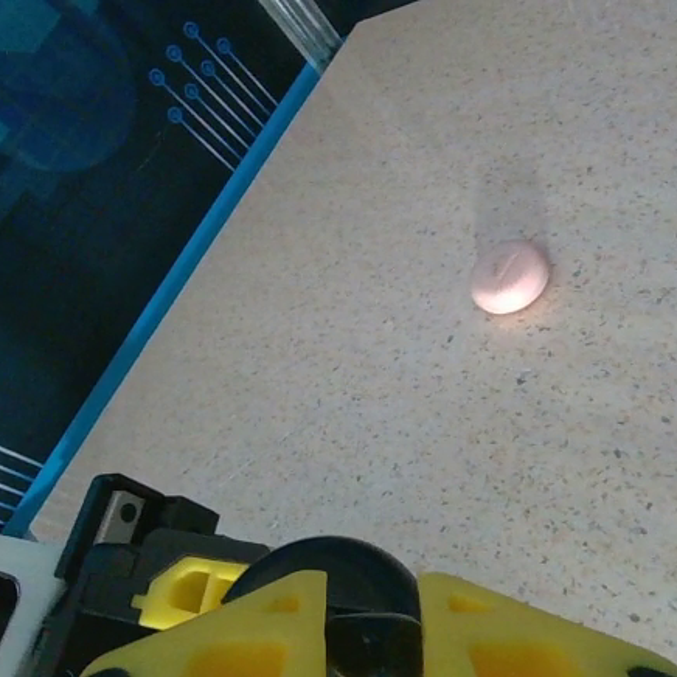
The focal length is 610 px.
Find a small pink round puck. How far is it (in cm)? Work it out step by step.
Position in the image: (510, 278)
Opposite edges: (472, 277), (547, 277)
Apparent size = 547 − 472 = 75 px
Real size ≈ 4.5 cm
Distance = focal length × real size ÷ apparent size = 610 × 4.5 ÷ 75 = 36.6 cm
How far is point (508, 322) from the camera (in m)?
0.368
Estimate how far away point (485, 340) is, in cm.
37.2
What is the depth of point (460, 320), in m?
0.393
